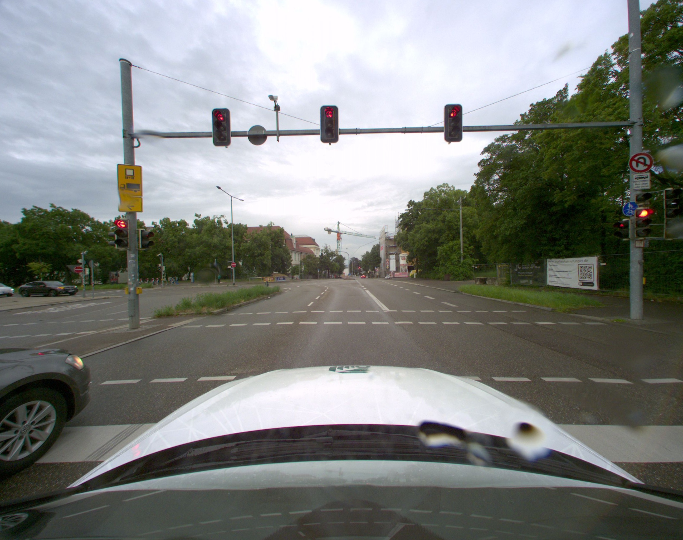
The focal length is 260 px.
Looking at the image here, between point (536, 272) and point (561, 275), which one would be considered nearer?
point (561, 275)

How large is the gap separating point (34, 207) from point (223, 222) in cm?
2722

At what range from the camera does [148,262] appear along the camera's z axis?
1881 inches

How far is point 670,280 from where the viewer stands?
10569mm

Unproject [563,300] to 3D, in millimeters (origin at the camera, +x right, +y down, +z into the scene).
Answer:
(8654, 1242, 10177)

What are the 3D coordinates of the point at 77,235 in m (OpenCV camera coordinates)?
(-46.21, -5.62, 43.88)

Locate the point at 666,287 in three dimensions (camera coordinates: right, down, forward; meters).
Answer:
(13.39, 0.77, 10.69)

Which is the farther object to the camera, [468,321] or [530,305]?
[530,305]

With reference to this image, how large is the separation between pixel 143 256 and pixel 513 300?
61.6 meters

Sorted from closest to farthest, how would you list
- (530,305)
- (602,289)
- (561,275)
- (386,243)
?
(530,305) → (602,289) → (561,275) → (386,243)

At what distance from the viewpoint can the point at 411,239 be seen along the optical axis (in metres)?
40.5

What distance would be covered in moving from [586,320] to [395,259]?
64.2 m

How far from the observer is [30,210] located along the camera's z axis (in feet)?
135

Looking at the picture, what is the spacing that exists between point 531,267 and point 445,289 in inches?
235

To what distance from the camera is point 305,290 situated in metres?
21.5

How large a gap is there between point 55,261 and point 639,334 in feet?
217

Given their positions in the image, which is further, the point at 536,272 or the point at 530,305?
the point at 536,272

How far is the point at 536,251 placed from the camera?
20.6m

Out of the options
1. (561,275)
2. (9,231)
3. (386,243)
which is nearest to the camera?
(561,275)

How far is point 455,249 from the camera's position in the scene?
113 feet

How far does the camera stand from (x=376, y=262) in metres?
75.6

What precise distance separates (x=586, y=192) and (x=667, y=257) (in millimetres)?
5050

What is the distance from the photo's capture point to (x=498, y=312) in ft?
31.1
